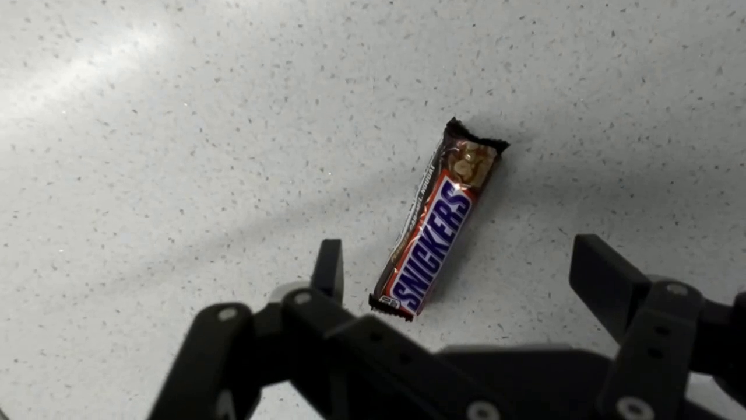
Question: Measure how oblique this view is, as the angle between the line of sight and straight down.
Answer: Approximately 19°

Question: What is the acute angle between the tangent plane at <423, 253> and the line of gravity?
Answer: Approximately 85°

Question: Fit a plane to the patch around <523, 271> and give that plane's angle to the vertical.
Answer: Approximately 90°

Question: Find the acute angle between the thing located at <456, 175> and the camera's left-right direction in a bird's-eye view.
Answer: Approximately 67°

